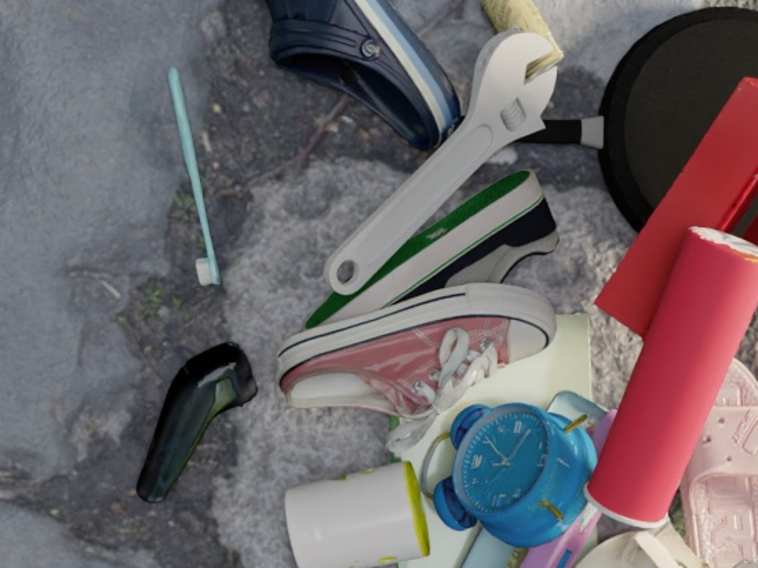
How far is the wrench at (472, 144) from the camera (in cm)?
102.4
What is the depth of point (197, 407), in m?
1.03
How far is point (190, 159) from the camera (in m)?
1.04
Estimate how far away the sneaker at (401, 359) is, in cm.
102.8
